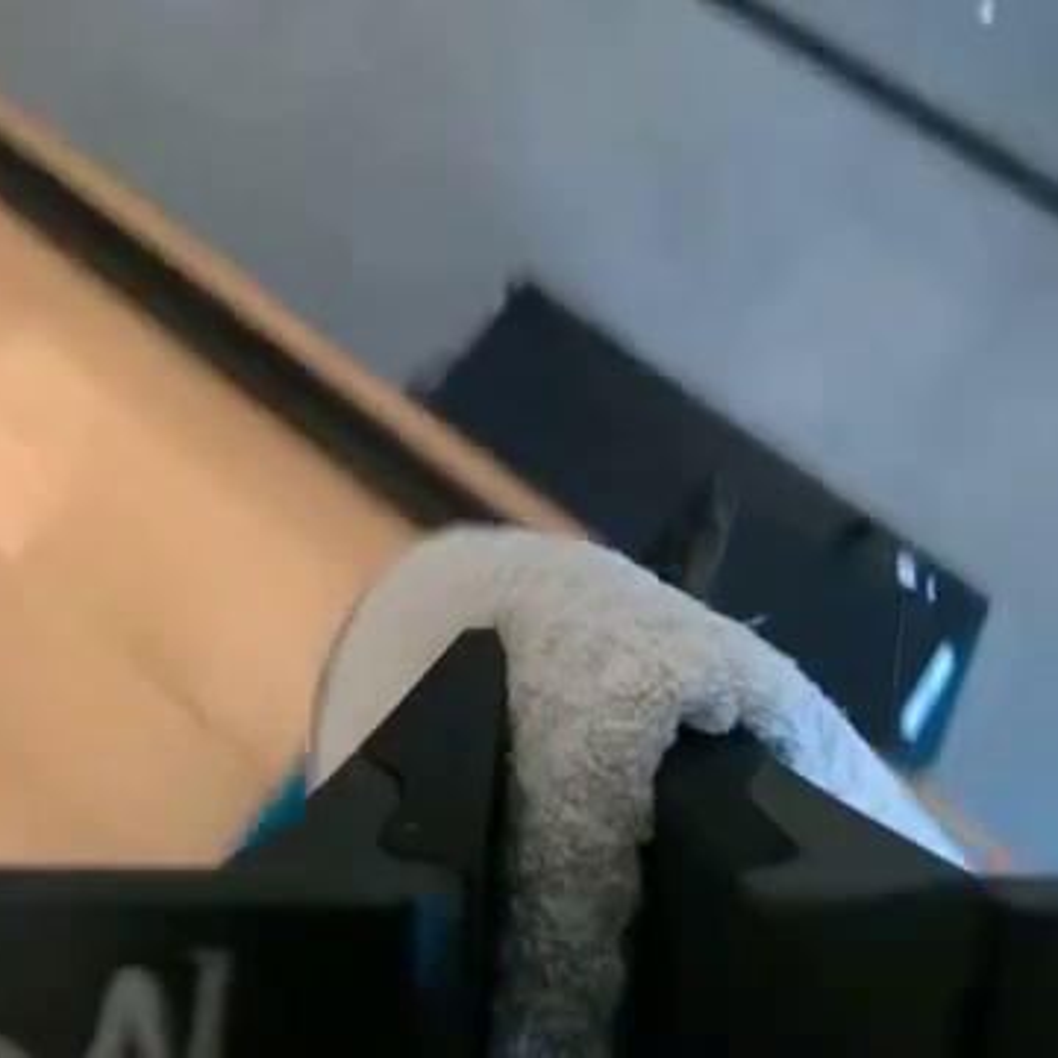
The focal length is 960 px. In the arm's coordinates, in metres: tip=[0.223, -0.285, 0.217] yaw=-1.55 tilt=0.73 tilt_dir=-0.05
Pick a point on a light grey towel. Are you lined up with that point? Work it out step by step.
Light grey towel: pixel (633, 662)
Where the gripper would land if lowered vertically: (536, 688)
Offset right in the picture ≈ 0.005 m
Offset up in the picture ≈ -0.004 m
Picture right, in the arm's axes = (cos(yaw), sin(yaw)) = (cos(-1.55), sin(-1.55)) = (0.021, -1.000)
Picture up, in the arm's axes = (-sin(yaw), cos(yaw)) = (1.000, 0.021)
Move = offset right · picture right + offset up · picture up = 0.005 · (0.021, -1.000) + (-0.004) · (1.000, 0.021) = (-0.004, -0.005) m
New position = tip + move = (0.223, -0.285) + (-0.004, -0.005) = (0.219, -0.290) m
Length of the move = √((-0.004)² + (-0.005)²) = 0.006 m
Lined up (within 0.02 m)? 0.006 < 0.02, so yes
